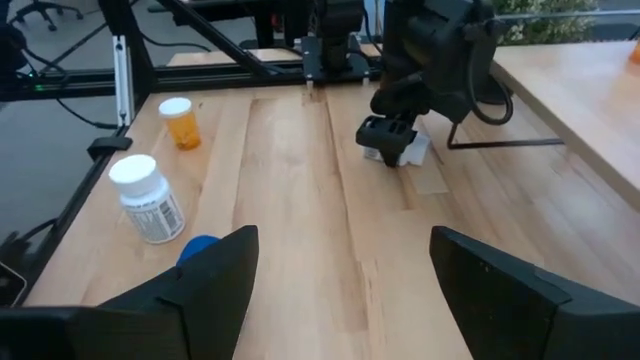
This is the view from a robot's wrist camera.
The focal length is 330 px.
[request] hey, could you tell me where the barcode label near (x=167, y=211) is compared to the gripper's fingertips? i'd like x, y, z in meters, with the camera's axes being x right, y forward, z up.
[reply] (-0.170, 0.234, -0.012)
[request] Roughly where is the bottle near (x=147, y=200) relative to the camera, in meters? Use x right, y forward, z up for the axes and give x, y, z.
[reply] (-0.169, 0.320, -0.017)
